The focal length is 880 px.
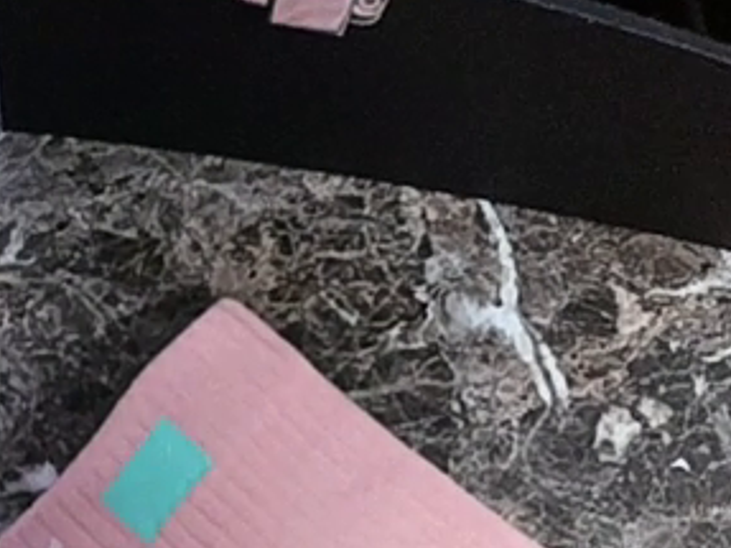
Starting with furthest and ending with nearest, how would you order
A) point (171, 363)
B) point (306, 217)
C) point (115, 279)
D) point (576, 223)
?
point (576, 223), point (306, 217), point (115, 279), point (171, 363)

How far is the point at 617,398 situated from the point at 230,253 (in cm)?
10.9

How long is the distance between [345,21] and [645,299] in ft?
0.42

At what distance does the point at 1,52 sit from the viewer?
0.582 ft

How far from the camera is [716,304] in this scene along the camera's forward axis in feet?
0.83

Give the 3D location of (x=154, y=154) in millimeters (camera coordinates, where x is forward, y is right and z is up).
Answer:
(215, -53, 31)

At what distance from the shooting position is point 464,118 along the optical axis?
205 mm

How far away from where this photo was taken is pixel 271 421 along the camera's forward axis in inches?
7.20

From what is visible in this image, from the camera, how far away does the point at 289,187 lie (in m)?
0.22

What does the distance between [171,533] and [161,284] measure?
0.201ft

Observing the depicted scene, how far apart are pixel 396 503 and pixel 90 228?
96 millimetres

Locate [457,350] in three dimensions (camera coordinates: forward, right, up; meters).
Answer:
(0.218, 0.023, -0.019)

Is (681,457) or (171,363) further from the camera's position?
(681,457)

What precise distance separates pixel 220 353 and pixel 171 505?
1.34 inches

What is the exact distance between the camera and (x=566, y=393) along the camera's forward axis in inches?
8.78

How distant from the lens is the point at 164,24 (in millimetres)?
173

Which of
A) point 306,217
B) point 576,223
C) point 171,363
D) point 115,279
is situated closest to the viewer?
point 171,363

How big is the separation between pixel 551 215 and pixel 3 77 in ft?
0.49

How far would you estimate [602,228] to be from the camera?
0.25 meters

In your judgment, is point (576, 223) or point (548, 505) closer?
point (548, 505)

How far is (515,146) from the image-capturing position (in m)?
0.22

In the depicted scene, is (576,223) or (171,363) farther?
(576,223)

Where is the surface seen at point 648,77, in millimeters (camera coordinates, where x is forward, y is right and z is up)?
(190, 65, 44)
